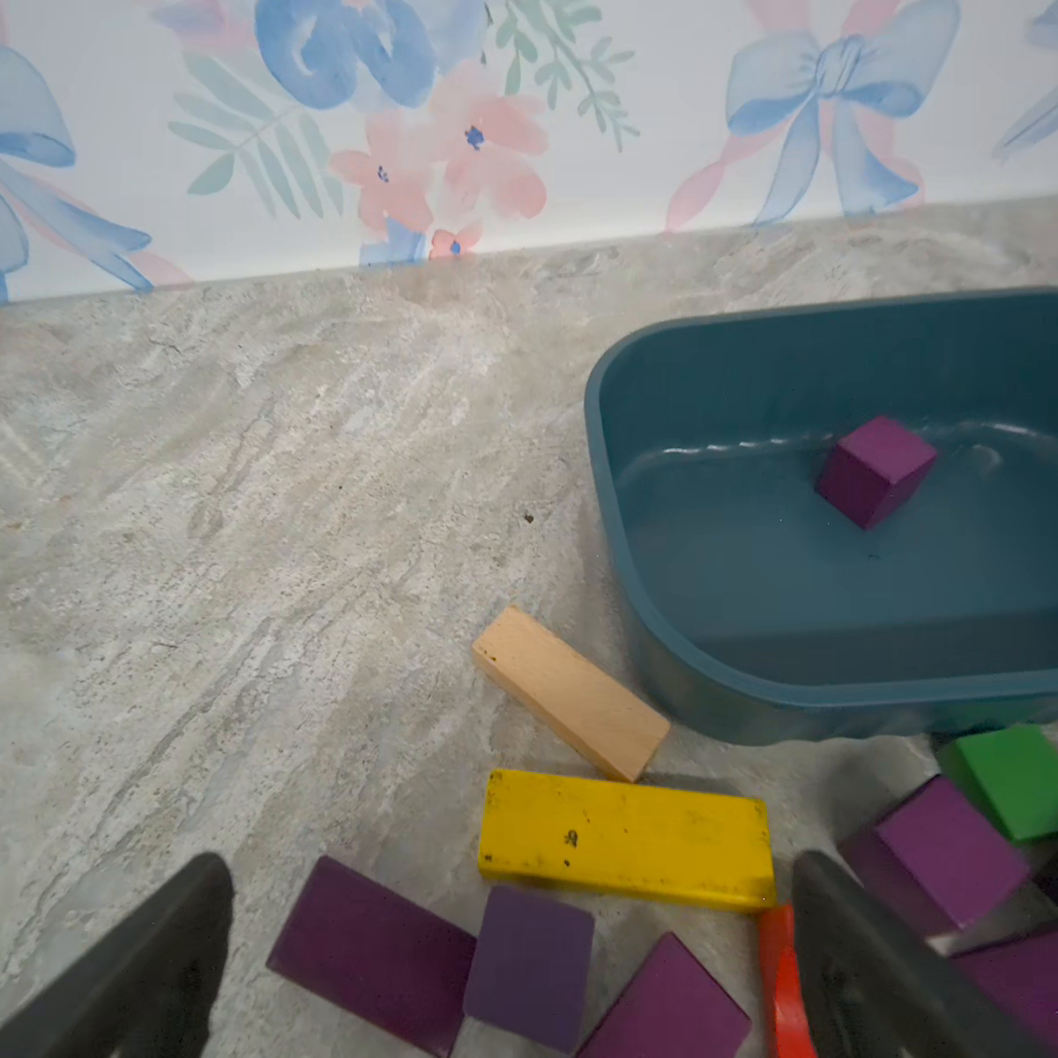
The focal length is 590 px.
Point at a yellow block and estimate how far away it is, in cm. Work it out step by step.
Location: (651, 843)
Endpoints: (483, 823), (771, 858)
Apparent size = sqrt((771 - 483)^2 + (858 - 823)^2) = 290 px
Physical size: about 8.8 cm
Distance = focal length * physical size / apparent size = 590 * 8.8 / 290 = 17.9 cm
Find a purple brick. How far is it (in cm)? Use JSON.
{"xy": [927, 857], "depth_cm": 16.5}
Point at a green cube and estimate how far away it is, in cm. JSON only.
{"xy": [1010, 773], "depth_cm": 18.7}
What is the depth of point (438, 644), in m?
0.244
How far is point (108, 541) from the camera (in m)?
0.288
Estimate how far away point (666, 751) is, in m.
0.213
